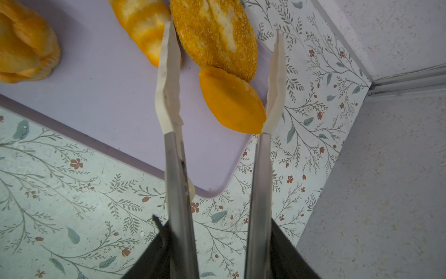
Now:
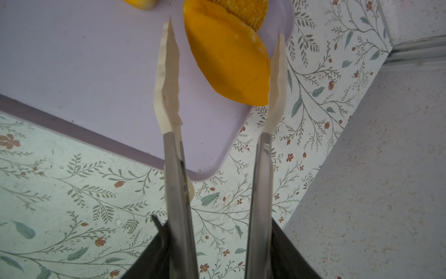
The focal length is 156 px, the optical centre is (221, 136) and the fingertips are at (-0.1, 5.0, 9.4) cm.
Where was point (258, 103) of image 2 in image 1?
[255, 132]
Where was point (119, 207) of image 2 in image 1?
[144, 220]
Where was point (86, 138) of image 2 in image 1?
[126, 160]
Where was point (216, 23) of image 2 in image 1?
[220, 81]
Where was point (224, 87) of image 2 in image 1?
[227, 120]
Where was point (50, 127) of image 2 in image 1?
[105, 153]
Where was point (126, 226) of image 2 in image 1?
[147, 238]
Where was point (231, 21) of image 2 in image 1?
[230, 79]
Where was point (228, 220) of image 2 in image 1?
[236, 240]
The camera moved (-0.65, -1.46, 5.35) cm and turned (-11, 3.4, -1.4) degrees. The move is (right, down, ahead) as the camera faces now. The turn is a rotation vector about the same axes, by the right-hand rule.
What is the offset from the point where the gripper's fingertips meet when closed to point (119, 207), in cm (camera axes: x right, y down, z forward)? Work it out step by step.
Same point in image 1: (144, 220)
Lens distortion: small, but non-square pixels can throw off triangulation
Depth ≈ 20.3 cm
Right of the camera ≈ -13.3 cm
Down from the camera ≈ 8.8 cm
From the fingertips = (right, down, depth) - fingertips = (-13.3, 8.8, 20.3) - (-0.1, 5.0, 9.4) = (-13.2, 3.8, 10.9) cm
Between the fingers? no
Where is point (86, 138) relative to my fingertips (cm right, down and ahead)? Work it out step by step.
Same point in image 1: (126, 160)
Lens distortion: small
Without the rotation = (126, 160) rotated by (11, -3.4, 1.4) degrees = (114, 128)
Parallax in x = 114 - 86 = 28 px
Pixels from centre = 114 - 221 = -107 px
Depth = (focal length × move right - pixels from centre × move ahead) / parallax = (156 × (-0.65) - (-107) × 5.35) / 28 = (-101.4 - (-572.45)) / 28 = 471.05 / 28 = 16.8 cm
Right of the camera = (x - centre x) × depth / focal length = (86 - 221) × 16.8 / 156 = -14.5 cm
Down from the camera = (y - centre y) × depth / focal length = (138 - 136) × 16.8 / 156 = 0.2 cm
From the fingertips = (right, down, depth) - fingertips = (-14.5, 0.2, 16.8) - (-0.1, 5.0, 9.4) = (-14.4, -4.8, 7.4) cm
Between the fingers? no
